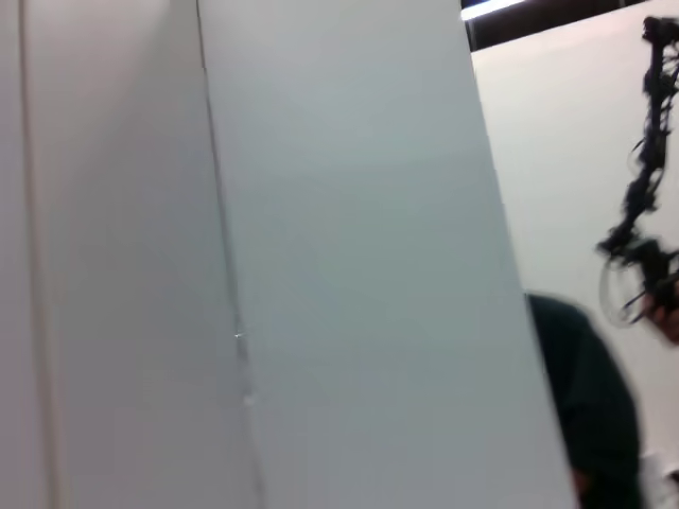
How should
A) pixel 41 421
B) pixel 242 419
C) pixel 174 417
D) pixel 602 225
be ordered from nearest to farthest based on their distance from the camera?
pixel 41 421 → pixel 174 417 → pixel 242 419 → pixel 602 225

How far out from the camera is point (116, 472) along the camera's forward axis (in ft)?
2.048

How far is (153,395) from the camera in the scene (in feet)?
2.330

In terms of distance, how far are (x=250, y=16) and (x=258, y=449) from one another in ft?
2.175

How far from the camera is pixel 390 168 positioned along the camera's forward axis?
3.047 feet

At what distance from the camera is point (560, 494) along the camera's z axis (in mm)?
805

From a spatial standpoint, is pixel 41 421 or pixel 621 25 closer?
pixel 41 421

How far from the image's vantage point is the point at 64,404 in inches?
23.06

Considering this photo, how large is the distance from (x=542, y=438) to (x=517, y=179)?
4.664ft

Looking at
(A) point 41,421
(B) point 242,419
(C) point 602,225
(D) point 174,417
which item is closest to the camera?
(A) point 41,421

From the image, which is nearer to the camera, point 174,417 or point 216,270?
point 174,417

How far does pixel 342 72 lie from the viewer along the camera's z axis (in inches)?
38.25

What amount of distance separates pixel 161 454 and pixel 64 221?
26.8cm

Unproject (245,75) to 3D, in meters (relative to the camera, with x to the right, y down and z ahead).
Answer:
(-0.136, -0.284, 1.014)

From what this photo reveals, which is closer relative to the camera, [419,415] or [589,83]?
[419,415]

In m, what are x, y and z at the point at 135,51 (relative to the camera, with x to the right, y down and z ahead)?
(-0.253, -0.265, 0.838)

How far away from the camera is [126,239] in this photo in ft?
2.387

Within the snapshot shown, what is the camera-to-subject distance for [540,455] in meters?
0.819

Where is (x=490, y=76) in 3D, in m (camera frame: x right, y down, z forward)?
(0.539, -0.616, 2.215)

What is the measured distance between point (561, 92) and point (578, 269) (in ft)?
1.964

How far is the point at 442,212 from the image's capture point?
899mm

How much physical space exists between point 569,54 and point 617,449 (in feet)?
4.487

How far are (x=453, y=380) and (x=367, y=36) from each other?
51.7 cm
